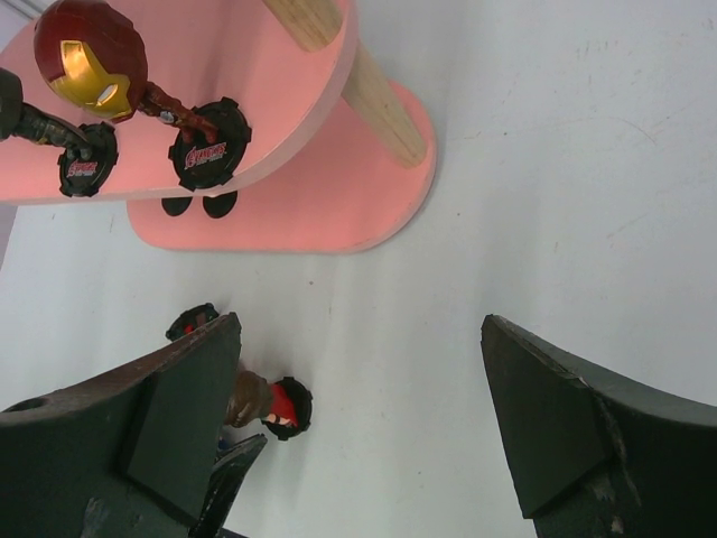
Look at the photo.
How far from the camera would you say the wooden post @ (312, 21) is? Reply in plain English.
Answer:
The wooden post @ (312, 21) has a depth from the camera of 0.226 meters.
Checking alignment with the wooden post @ (312, 21): does the arm go left or right? Reply in plain English.
Answer:
Relative to the end effector, the wooden post @ (312, 21) falls on the left.
